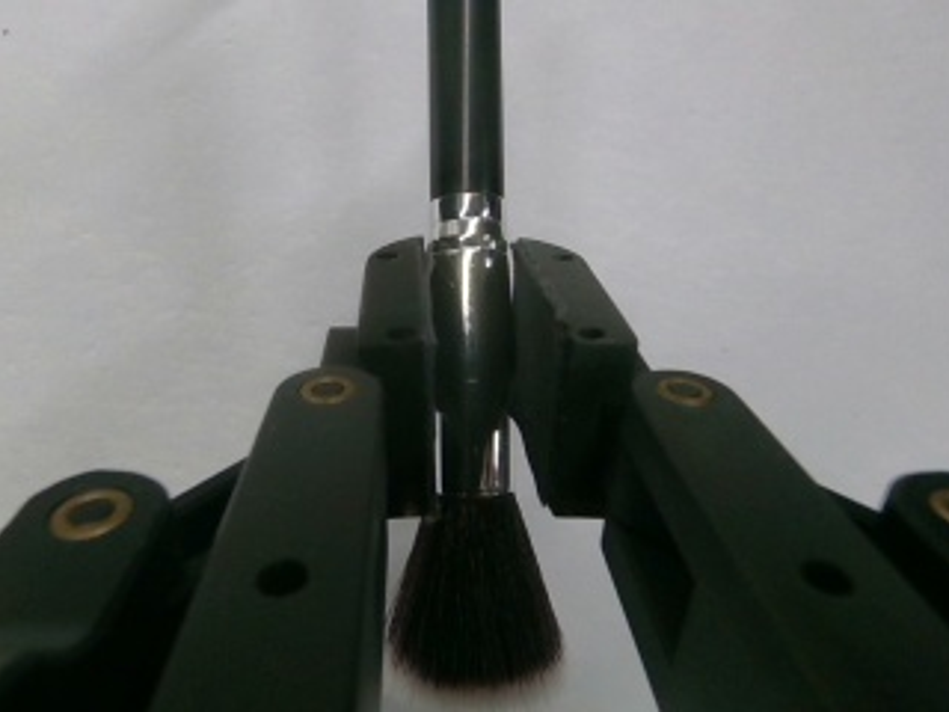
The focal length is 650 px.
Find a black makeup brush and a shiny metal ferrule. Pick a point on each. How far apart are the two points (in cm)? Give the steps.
Black makeup brush: at (473, 630), depth: about 9.1 cm
Shiny metal ferrule: at (470, 280), depth: about 9.6 cm
Gap across the image: about 5.0 cm
Depth gap = 9.6 - 9.1 = 0.5 cm
Total distance = sqrt(gap across the image^2 + depth gap^2) = sqrt(5.0^2 + 0.5^2) = 5.0 cm
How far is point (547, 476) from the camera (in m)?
0.087
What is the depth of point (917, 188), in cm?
19.4
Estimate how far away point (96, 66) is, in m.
0.170
